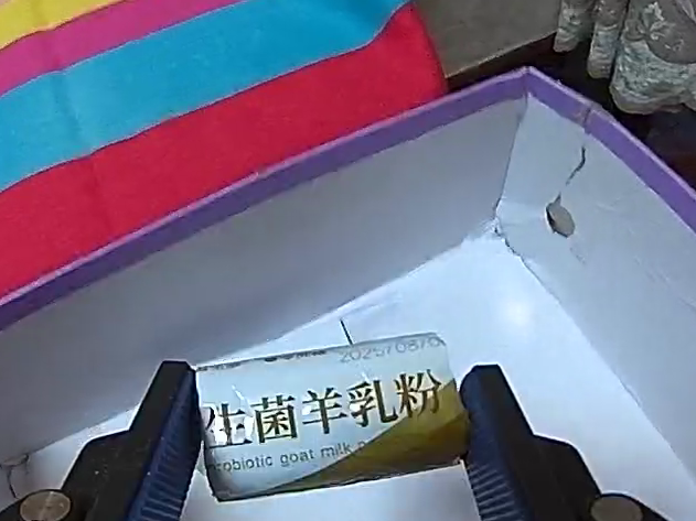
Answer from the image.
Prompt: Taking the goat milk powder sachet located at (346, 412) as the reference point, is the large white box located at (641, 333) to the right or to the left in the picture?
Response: right

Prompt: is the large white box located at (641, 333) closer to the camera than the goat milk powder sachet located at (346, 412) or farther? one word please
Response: farther

